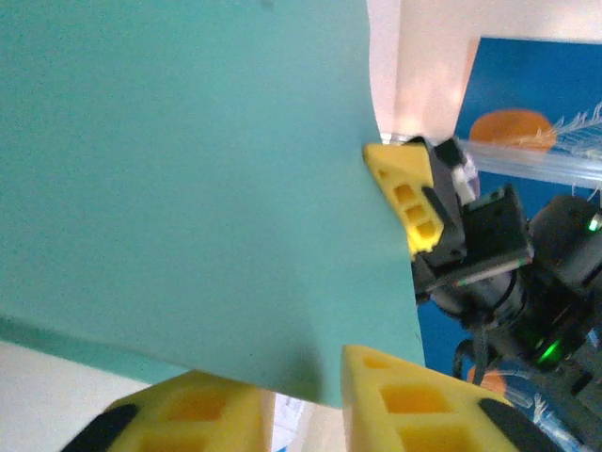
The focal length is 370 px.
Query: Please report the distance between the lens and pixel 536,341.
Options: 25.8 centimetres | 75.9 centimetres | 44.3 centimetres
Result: 25.8 centimetres
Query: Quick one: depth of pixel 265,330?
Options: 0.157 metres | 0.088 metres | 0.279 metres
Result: 0.088 metres
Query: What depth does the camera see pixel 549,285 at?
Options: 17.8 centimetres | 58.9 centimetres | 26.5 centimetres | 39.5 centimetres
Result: 26.5 centimetres
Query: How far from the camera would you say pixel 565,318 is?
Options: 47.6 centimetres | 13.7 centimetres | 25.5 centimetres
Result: 25.5 centimetres
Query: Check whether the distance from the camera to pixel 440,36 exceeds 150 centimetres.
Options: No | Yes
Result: No
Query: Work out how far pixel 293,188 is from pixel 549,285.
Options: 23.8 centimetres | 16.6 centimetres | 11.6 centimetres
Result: 23.8 centimetres
